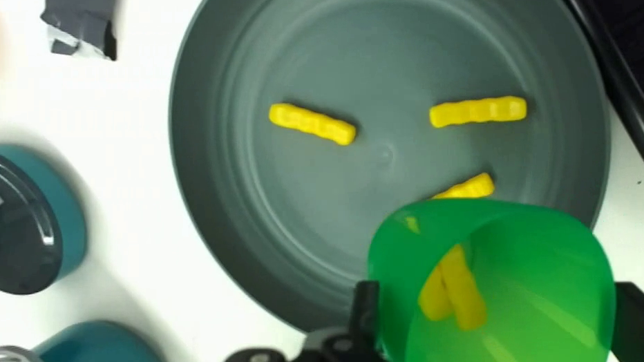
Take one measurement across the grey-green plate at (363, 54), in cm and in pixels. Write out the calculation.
True span ≈ 25.2 cm
Edge pixels: (174, 159), (608, 159)
Span in pixels = 608 − 174 = 434 px
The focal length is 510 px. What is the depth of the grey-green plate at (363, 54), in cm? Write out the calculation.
Distance from the camera = focal length × true span / span in pixels = 510 × 25.2 / 434 = 29.6 cm
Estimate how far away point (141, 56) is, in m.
0.331
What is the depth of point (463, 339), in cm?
19.6
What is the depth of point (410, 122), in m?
0.307
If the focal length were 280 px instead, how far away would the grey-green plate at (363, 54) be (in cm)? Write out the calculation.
Distance from the camera = focal length × true span / span in pixels = 280 × 25.2 / 434 = 16.3 cm
